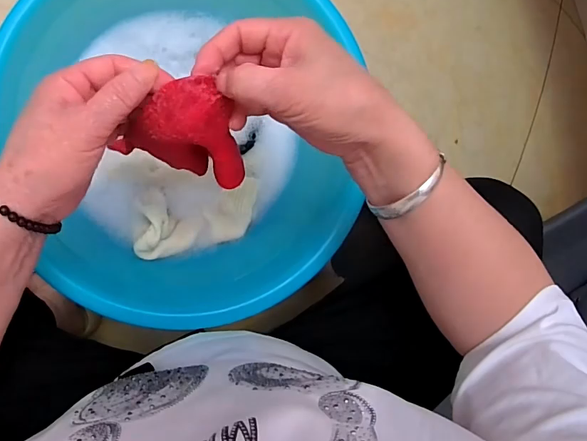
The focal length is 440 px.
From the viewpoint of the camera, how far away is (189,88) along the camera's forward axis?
24.4cm

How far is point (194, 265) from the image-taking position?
0.454 meters

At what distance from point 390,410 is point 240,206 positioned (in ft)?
0.977

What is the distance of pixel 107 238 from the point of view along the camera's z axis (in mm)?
436

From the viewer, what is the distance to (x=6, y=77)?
1.005 ft

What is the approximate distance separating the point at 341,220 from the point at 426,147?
16.7cm

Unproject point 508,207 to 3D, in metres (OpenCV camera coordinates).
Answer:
(0.207, -0.005, 0.383)

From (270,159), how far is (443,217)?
0.269m

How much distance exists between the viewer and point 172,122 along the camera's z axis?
9.90 inches

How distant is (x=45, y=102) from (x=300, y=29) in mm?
153

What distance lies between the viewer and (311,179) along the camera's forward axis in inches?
18.89

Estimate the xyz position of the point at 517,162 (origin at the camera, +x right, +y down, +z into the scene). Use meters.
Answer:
(0.522, -0.107, 0.908)

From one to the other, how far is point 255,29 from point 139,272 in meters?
0.284

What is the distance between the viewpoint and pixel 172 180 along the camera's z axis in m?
0.471

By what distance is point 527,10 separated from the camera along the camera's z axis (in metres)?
0.872

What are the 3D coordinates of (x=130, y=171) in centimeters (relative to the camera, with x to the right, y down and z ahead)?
(-18.0, -5.3, 46.2)

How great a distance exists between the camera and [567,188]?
1.016 meters
